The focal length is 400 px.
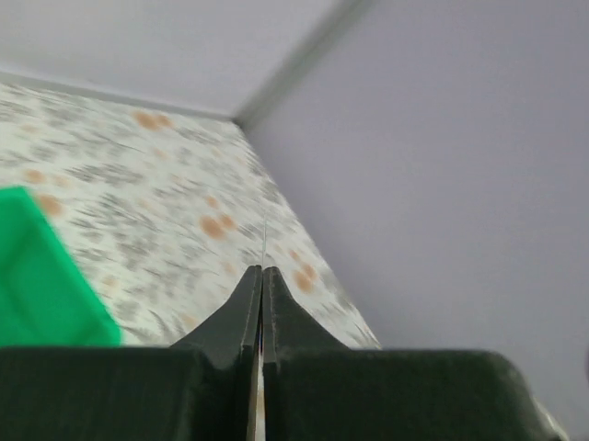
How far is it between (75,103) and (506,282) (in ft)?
2.333

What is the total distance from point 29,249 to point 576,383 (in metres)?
0.770

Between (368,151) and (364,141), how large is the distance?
19 millimetres

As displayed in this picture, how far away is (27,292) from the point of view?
301 mm

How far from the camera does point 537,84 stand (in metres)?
0.622

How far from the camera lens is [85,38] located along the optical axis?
0.481 metres

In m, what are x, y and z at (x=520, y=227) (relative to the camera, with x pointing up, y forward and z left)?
(-0.011, 0.653, -0.361)

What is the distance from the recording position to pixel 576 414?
64.0 centimetres

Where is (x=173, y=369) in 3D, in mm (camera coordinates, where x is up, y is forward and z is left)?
(-12, 32, 10)

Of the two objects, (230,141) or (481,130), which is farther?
(230,141)

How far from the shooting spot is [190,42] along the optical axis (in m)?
0.593

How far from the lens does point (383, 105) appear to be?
73.5 cm

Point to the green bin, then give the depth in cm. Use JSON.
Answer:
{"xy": [25, 267], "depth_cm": 29.5}

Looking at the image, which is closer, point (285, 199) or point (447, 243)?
point (447, 243)

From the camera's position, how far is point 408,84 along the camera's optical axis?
27.95 inches

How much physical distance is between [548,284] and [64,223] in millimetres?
691

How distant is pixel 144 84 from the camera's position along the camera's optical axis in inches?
24.19
